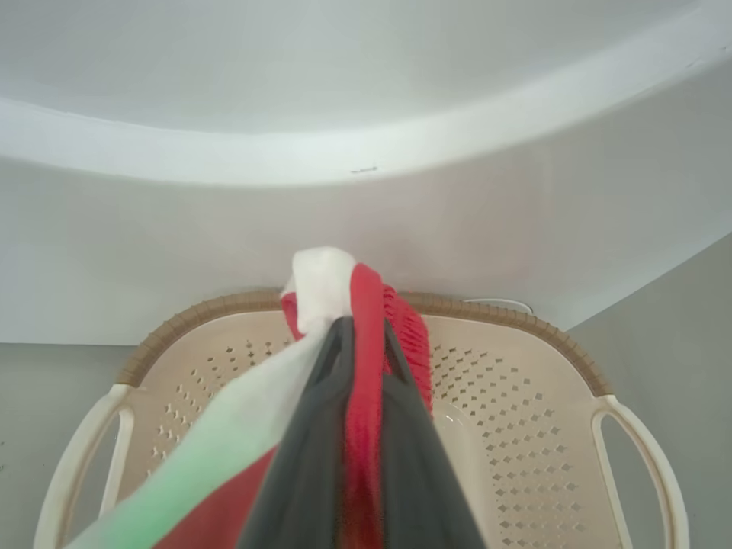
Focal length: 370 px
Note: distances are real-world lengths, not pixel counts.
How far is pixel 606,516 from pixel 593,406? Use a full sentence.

A straight line from pixel 606,516 to pixel 593,406 would be 6.0 cm long.

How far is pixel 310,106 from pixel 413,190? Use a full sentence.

A straight line from pixel 310,106 to pixel 413,190 would be 6.1 cm long.

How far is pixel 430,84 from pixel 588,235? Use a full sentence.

A straight line from pixel 430,84 to pixel 588,235 would be 14.9 cm long.

